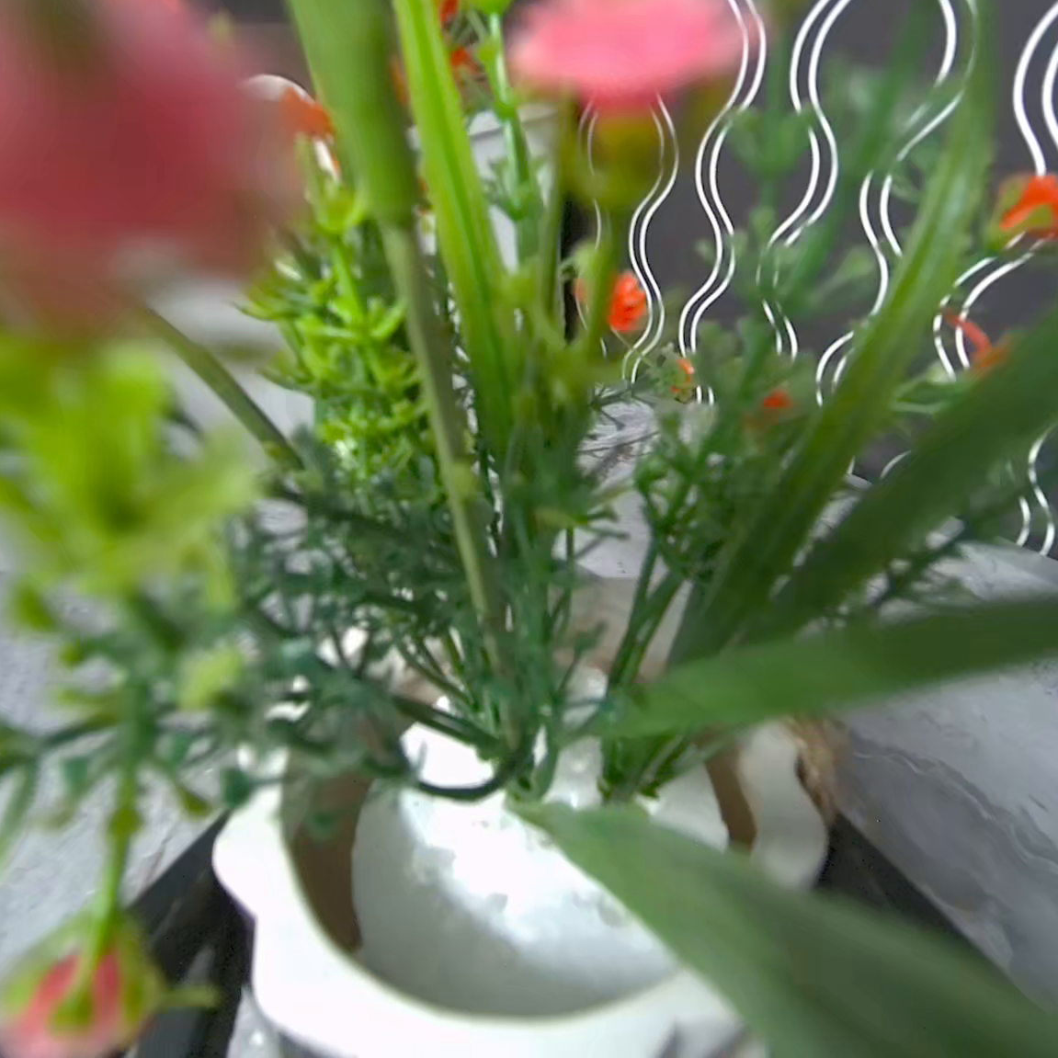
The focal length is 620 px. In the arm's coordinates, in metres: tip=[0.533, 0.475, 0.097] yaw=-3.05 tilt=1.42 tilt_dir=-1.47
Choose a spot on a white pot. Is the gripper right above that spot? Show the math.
White pot: pixel (328, 1002)
Spot straight below the gripper: (558, 1029)
Gap right in the picture ≈ -0.023 m
Gap up in the picture ≈ -0.023 m (measured in the arm's xy plane; from this camera angle, the point appears above the landing spot)
Picture right, in the arm's axes = (cos(yaw), sin(yaw)) = (cos(-3.05), sin(-3.05)) = (-0.996, -0.091)
Picture up, in the arm's axes = (-sin(yaw), cos(yaw)) = (0.091, -0.996)
Move = gap right × picture right + gap up × picture up = -0.023 × (-0.996, -0.091) + (-0.023) × (0.091, -0.996) = (0.021, 0.025) m
Goal = tip + move = (0.533, 0.475) + (0.021, 0.025) = (0.554, 0.500) m
Length of the move = √(0.021² + 0.025²) = 0.033 m
Lined up (within 0.02 m)? 0.033 ≥ 0.02, so no
